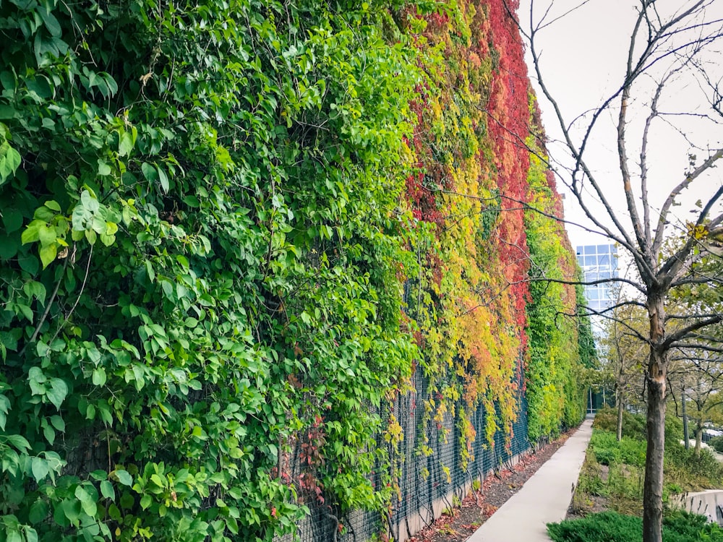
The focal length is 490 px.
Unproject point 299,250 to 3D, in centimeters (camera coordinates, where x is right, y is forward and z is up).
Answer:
(-37, 296, 12)

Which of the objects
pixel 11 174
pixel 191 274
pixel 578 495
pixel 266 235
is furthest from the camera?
pixel 578 495

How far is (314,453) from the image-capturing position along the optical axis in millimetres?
3367

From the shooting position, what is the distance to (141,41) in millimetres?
2102

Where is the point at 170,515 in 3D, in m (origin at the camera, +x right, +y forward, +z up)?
(-0.79, 2.02, -1.01)

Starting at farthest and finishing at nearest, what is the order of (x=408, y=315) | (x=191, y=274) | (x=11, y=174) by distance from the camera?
(x=408, y=315) → (x=191, y=274) → (x=11, y=174)

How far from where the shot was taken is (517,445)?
1113cm

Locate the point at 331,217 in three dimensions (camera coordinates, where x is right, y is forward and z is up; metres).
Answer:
(-0.20, 3.27, 0.36)

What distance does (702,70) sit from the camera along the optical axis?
400 cm

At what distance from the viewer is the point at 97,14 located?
187cm

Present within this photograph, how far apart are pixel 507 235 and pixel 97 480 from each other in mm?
8529

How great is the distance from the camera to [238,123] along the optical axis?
9.06 ft

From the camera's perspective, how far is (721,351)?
3646 mm

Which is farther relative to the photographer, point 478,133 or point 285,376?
point 478,133

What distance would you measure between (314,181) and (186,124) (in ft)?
3.75

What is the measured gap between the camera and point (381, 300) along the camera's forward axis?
4086 millimetres

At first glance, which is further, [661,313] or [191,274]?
[661,313]

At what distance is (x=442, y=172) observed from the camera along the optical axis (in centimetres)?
592

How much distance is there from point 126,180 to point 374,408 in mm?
3100

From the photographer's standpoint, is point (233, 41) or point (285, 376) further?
point (285, 376)

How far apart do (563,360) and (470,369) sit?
421 inches

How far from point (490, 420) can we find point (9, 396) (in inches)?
304

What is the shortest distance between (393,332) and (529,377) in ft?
30.8
